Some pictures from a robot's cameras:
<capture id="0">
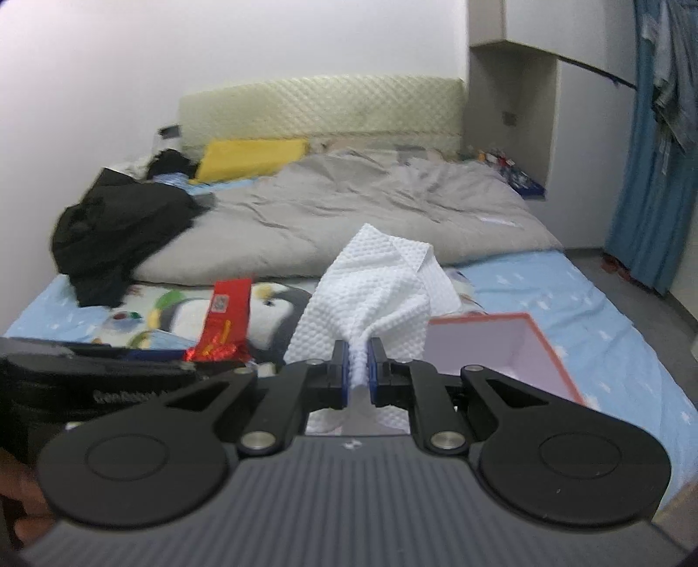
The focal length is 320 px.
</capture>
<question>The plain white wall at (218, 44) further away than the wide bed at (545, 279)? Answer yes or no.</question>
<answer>Yes.</answer>
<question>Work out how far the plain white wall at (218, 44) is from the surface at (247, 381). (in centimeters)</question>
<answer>222.0 cm.</answer>
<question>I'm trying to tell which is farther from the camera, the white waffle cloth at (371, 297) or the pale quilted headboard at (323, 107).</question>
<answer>The pale quilted headboard.</answer>
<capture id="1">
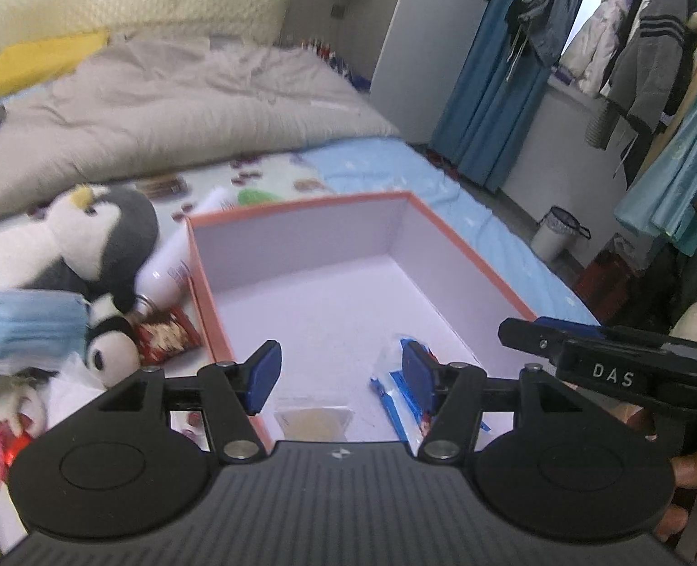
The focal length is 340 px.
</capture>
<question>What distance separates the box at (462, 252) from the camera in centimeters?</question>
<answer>40.7 cm.</answer>
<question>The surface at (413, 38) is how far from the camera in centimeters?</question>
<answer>153.6 cm.</answer>
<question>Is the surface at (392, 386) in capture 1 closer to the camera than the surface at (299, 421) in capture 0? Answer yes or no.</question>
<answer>No.</answer>
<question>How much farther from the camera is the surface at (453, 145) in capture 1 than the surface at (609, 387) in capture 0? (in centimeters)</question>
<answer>180.1 cm.</answer>
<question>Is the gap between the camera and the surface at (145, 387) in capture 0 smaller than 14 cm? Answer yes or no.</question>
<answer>Yes.</answer>
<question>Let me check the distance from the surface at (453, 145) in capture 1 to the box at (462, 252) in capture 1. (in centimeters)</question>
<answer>213.3 cm.</answer>
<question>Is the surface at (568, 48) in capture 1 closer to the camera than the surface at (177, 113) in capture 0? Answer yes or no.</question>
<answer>Yes.</answer>
